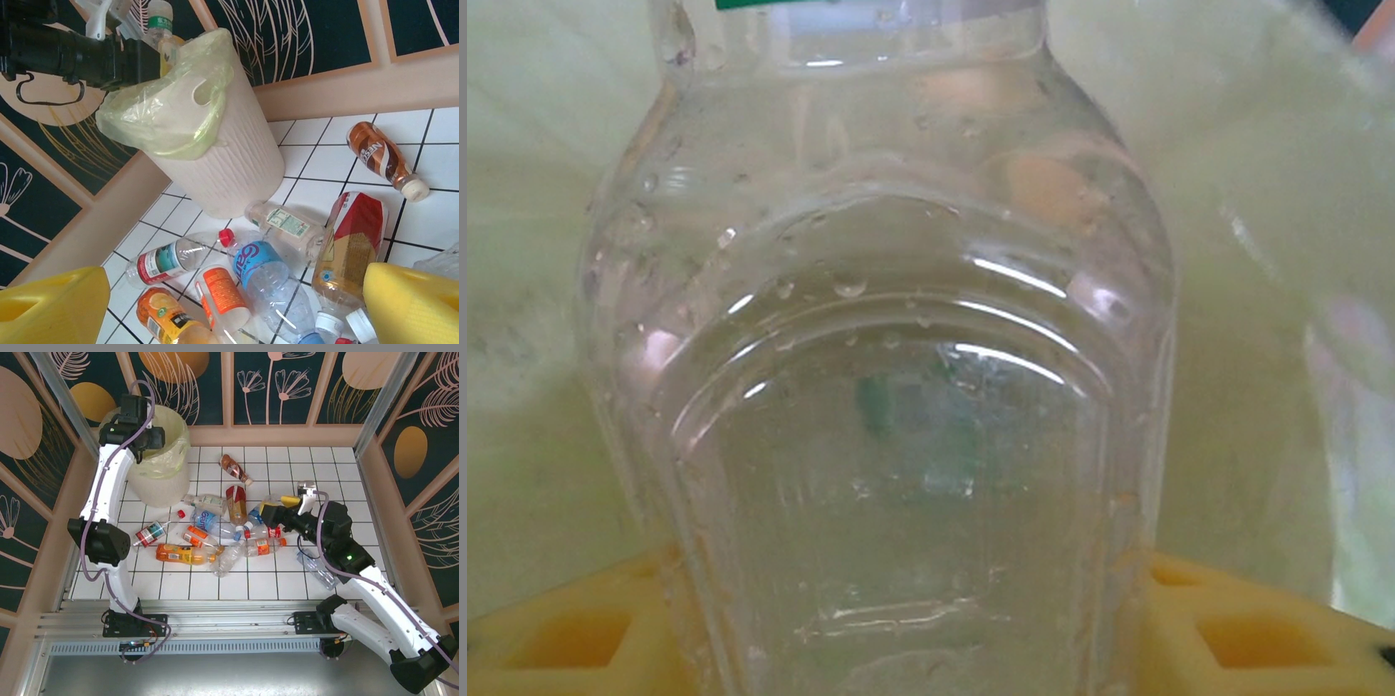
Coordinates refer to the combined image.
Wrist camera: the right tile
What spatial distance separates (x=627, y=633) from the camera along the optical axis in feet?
0.217

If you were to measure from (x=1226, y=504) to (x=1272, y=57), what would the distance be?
0.125m

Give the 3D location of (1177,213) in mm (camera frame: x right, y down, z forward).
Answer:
(67, -37, 182)

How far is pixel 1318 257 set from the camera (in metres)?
0.149

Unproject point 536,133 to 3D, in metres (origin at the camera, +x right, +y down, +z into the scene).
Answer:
(-0.112, -0.061, 0.180)

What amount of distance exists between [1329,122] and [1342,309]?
0.040 metres

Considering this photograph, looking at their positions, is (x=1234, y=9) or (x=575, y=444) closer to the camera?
(x=1234, y=9)

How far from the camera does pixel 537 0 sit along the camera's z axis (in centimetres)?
15.6

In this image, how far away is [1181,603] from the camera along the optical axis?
0.074 metres

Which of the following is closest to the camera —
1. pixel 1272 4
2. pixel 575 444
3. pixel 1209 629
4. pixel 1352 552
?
pixel 1209 629

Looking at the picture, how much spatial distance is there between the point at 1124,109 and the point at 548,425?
0.696ft

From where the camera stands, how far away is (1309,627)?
6.9cm

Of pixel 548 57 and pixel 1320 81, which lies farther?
pixel 548 57

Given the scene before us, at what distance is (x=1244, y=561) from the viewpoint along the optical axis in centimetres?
19.4

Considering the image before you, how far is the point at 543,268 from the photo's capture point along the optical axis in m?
0.208

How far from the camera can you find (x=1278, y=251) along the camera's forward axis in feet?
0.519

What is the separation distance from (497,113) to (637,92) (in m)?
0.038
